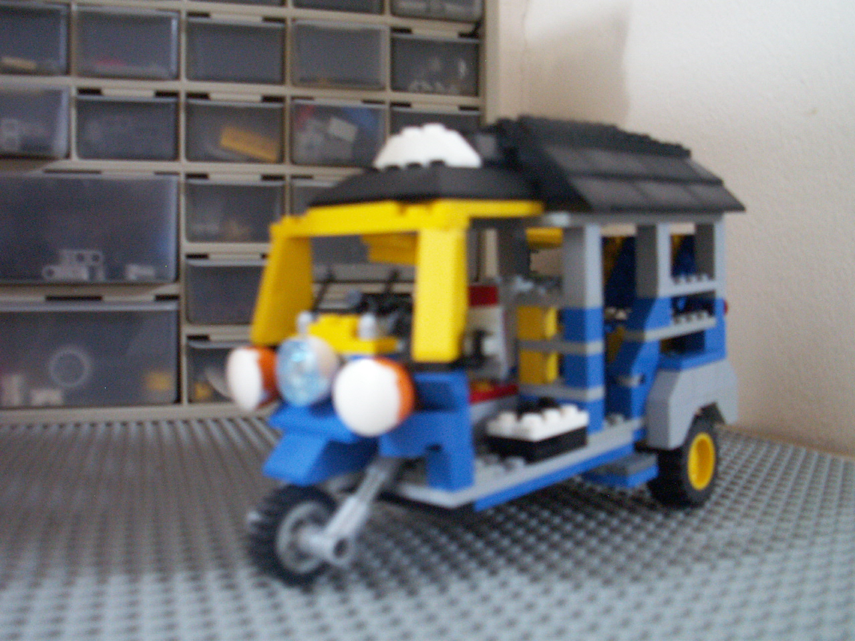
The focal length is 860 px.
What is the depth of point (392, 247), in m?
0.24
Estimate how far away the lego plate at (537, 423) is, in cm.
23.3
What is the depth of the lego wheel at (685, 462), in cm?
27.5
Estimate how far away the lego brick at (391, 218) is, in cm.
21.8
